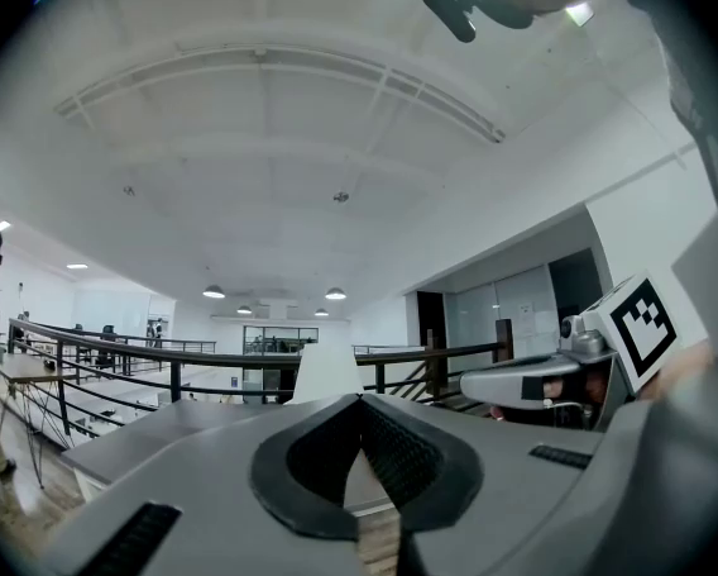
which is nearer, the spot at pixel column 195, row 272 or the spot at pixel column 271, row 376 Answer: spot at pixel column 195, row 272
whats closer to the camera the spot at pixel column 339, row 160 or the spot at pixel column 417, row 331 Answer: spot at pixel column 339, row 160
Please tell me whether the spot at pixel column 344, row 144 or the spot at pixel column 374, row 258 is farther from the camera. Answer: spot at pixel column 374, row 258
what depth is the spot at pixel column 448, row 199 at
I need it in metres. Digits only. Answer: 2.86
